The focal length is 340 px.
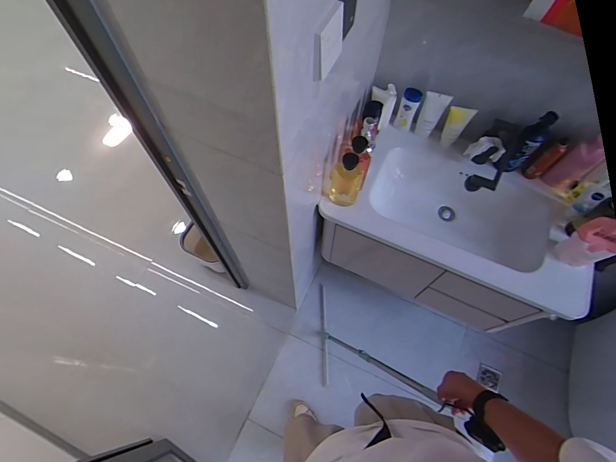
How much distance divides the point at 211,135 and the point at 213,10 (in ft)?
0.888

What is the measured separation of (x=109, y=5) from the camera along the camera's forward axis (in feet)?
1.502

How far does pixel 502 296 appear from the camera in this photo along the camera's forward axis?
1.102 meters

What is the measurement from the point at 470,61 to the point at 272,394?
164.1 centimetres

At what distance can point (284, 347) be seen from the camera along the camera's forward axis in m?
1.785

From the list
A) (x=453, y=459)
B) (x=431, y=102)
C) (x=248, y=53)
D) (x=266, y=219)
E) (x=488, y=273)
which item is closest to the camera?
(x=248, y=53)

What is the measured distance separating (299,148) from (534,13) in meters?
0.583

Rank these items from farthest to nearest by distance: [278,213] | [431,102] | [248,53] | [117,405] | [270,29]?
[117,405] > [431,102] > [278,213] > [248,53] > [270,29]

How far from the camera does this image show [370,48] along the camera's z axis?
40.04 inches

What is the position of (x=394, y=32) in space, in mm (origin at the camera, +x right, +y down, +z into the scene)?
(265, -607, 1042)

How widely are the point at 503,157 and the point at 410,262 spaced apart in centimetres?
47.8

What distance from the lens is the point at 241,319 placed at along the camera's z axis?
1888mm

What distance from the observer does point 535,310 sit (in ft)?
3.599

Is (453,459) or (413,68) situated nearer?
(453,459)

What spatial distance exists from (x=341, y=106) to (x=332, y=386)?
1.389m

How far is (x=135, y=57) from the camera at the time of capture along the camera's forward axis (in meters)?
0.531

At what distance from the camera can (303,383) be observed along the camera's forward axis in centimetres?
173.0

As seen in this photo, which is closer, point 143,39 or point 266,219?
point 143,39

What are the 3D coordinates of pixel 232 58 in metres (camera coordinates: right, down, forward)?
(-0.099, -0.224, 0.442)

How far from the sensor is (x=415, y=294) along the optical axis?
4.876ft

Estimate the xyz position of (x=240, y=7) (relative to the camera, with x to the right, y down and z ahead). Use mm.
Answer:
(-74, -243, 369)

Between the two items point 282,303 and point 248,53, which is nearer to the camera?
point 248,53

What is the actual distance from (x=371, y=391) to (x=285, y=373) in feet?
1.465
